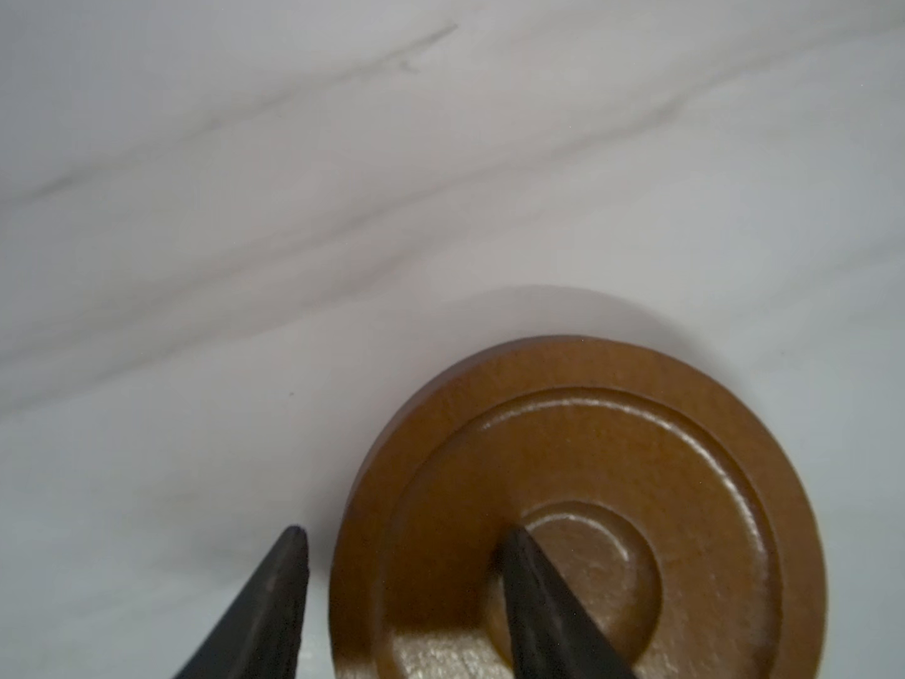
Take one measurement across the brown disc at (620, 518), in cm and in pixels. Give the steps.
Real size ≈ 10.2 cm
Edges: (344, 518), (813, 518)
Size in pixels = 813 - 344 = 469 px
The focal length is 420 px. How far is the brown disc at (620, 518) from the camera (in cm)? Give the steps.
Depth = focal length · real size / size in pixels = 420 · 10.2 / 469 = 9.1 cm
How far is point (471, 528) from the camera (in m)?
0.093
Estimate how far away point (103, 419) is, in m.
0.100
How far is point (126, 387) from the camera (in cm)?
10.0
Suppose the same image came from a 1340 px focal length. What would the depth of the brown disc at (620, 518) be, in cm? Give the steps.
Depth = focal length · real size / size in pixels = 1340 · 10.2 / 469 = 29.1 cm
